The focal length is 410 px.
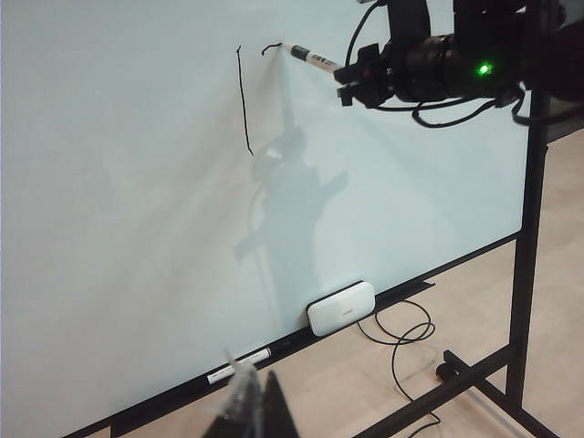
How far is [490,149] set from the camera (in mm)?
791

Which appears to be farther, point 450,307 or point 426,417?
point 450,307

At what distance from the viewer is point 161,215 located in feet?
1.840

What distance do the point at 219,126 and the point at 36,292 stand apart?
1.026 feet

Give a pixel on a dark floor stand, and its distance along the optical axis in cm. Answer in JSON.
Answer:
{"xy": [525, 275], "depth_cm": 97.9}

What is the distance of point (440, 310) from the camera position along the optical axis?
173.2cm

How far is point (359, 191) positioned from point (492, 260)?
1.546 m

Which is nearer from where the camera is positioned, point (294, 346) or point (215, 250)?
point (215, 250)

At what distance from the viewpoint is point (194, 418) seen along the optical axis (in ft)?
4.792

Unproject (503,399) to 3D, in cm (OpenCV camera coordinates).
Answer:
(58.7, 51.8, 120.2)

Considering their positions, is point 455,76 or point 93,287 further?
point 93,287

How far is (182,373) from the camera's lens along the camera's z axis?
2.148 ft

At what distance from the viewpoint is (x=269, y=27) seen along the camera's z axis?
1.784 ft

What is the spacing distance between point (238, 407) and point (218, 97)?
1.678ft

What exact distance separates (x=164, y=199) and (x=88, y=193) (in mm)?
90

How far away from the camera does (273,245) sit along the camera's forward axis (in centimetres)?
65.1

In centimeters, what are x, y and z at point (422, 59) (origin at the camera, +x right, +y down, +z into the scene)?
(11.4, -14.9, 38.7)

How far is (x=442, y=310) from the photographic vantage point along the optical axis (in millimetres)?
1730
